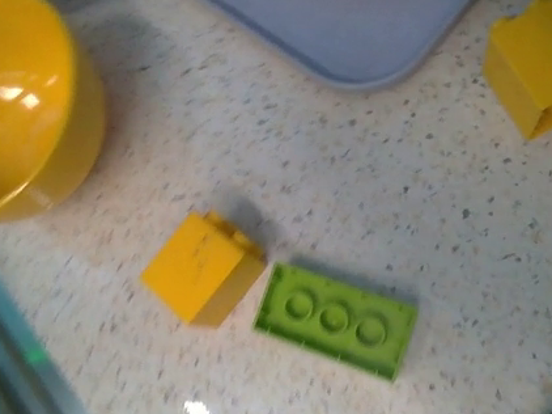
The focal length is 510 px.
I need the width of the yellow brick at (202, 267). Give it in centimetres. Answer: 4 cm.
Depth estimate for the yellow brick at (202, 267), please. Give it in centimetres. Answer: 21 cm.
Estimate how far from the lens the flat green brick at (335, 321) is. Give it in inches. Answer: 8 in.
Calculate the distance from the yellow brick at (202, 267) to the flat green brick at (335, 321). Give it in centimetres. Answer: 6 cm.
